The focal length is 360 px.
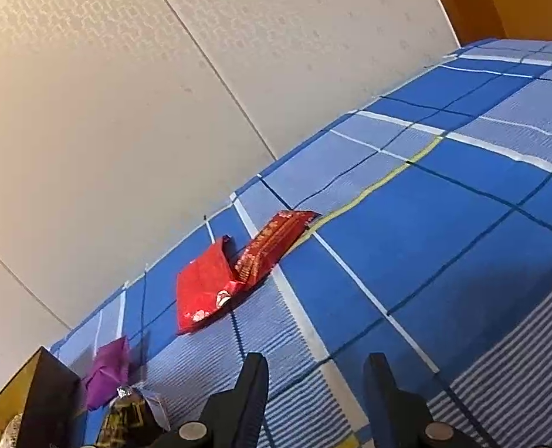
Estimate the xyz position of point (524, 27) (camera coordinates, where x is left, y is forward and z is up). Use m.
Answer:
(-0.443, 0.482, 0.388)

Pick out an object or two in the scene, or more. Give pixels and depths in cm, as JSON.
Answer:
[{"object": "box", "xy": [41, 403], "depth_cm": 23.8}, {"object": "purple packet", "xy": [109, 373], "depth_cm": 23.3}]

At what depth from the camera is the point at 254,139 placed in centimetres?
46.1

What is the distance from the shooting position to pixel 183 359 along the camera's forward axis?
0.236 metres

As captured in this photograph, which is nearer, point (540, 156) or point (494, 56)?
point (540, 156)

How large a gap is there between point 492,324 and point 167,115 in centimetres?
40.9

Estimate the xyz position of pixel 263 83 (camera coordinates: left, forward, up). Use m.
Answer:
(0.019, 0.438, 0.180)

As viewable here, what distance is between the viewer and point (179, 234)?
16.83 inches

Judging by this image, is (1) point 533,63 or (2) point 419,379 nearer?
(2) point 419,379

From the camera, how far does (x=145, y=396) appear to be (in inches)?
7.11

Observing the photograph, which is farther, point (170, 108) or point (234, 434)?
point (170, 108)

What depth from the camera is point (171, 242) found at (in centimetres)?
42.6

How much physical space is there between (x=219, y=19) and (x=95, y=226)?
0.304 metres

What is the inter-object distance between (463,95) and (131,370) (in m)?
0.393

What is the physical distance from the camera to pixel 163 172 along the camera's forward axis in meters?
0.442

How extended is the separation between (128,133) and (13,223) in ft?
0.671

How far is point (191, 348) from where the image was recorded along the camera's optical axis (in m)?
0.240

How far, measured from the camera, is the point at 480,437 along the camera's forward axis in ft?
0.312
